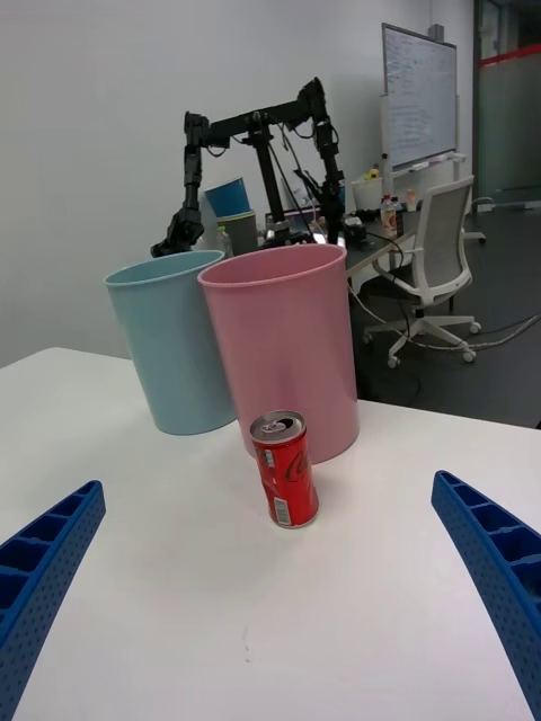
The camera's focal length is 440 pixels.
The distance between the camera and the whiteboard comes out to 3.508 m.
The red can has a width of 0.047 m.
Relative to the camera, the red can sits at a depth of 0.384 m.
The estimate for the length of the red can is 0.111 m.
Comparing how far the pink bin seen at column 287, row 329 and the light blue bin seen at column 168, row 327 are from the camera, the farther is the light blue bin.
